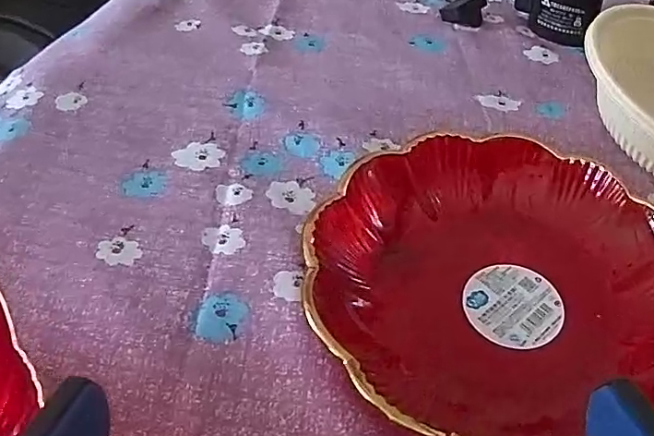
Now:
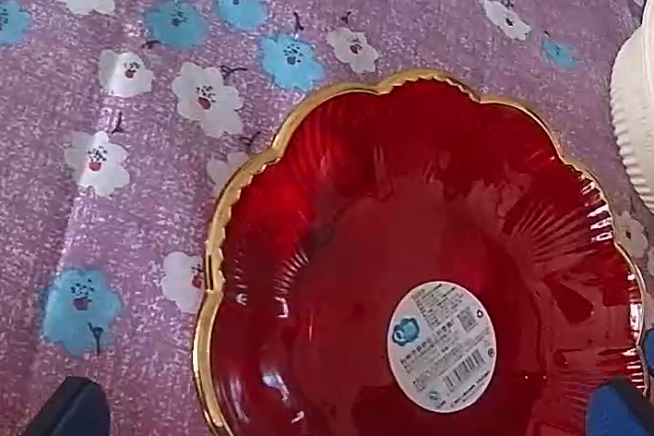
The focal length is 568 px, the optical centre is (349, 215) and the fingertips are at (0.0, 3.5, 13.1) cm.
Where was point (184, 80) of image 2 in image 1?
[274, 190]
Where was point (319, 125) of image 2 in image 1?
[364, 177]
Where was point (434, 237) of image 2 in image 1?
[482, 237]
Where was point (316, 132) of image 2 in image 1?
[364, 182]
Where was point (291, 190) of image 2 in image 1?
[356, 218]
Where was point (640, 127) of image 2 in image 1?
[626, 125]
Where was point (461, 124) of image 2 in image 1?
[472, 157]
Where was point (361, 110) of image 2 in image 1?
[392, 165]
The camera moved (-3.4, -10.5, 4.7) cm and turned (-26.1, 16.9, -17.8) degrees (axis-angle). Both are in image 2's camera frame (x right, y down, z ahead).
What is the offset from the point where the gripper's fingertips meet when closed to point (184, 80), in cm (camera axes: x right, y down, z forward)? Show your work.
In image 1: (274, 190)
Lens distortion: small
Without the rotation = (274, 190) rotated by (26.1, -16.9, 17.8) degrees = (126, -169)
Disparity in y = -169 - 80 = -249 px
Pixels from centre = -169 - 215 = -384 px
Depth = (focal length * move down - pixels from centre * move ahead) / disparity = (568 * (-10.5) - (-384) * 4.7) / (-249) = (-5964 - (-1804.8)) / (-249) = -4159.2 / (-249) = 16.7 cm
Right of the camera ≈ -5.1 cm
Down from the camera ≈ -4.1 cm
From the fingertips = (right, down, depth) - fingertips = (-5.1, -4.1, 16.7) - (0.0, 3.5, 13.1) = (-5.1, -7.6, 3.6) cm
Between the fingers? no
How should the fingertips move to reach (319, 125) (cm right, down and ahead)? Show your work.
In image 1: (364, 177)
Lens distortion: small
Without the rotation = (364, 177) rotated by (26.1, -16.9, 17.8) degrees = (241, -137)
Disparity in y = -137 - 125 = -262 px
Pixels from centre = -137 - 215 = -352 px
Depth = (focal length * move down - pixels from centre * move ahead) / disparity = (568 * (-10.5) - (-352) * 4.7) / (-262) = (-5964 - (-1654.4)) / (-262) = -4309.6 / (-262) = 16.4 cm
Right of the camera = (x - centre x) * depth / focal length = (319 - 349) * 16.4 / 568 = -0.9 cm
Down from the camera = (y - centre y) * depth / focal length = (125 - 215) * 16.4 / 568 = -2.6 cm
From the fingertips = (right, down, depth) - fingertips = (-0.9, -2.6, 16.4) - (0.0, 3.5, 13.1) = (-0.9, -6.1, 3.3) cm
Between the fingers? no
